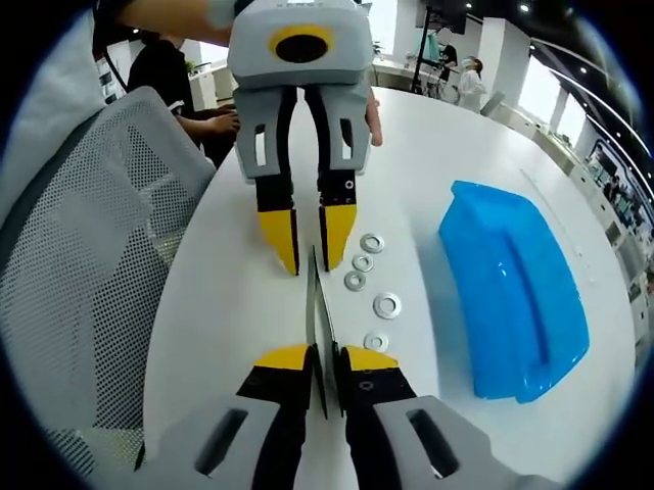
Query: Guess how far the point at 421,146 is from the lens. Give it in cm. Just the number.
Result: 29.6
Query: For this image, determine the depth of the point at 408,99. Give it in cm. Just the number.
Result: 50.8
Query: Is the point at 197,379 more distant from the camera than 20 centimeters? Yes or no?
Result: No.
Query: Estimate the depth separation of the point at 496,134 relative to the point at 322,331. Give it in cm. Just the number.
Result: 32.4
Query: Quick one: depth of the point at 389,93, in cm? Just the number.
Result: 53.3
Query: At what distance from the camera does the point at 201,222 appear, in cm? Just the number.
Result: 18.4
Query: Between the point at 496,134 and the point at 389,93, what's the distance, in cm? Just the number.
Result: 37.0
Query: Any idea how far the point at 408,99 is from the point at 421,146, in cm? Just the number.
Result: 37.4
